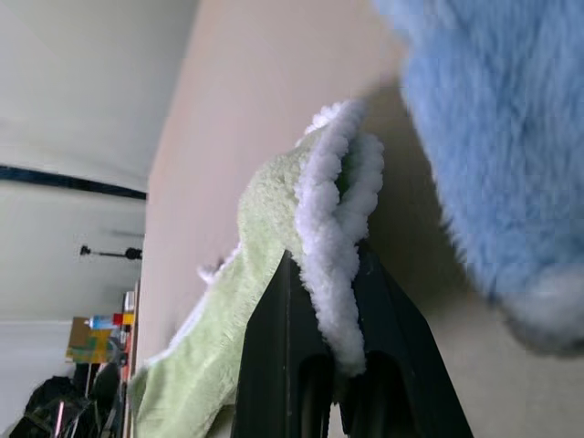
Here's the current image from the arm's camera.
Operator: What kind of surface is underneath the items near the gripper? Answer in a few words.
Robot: A plain, light beige surface
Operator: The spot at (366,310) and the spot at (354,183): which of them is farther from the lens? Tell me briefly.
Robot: the spot at (354,183)
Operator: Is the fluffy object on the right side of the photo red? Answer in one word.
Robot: No
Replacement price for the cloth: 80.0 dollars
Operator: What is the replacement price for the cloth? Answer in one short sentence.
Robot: The replacement price for the cloth is 80.0 dollars.
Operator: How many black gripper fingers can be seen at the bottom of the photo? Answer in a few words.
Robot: Two gripper fingers
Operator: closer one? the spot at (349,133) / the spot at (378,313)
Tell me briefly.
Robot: It's the spot at (378,313).
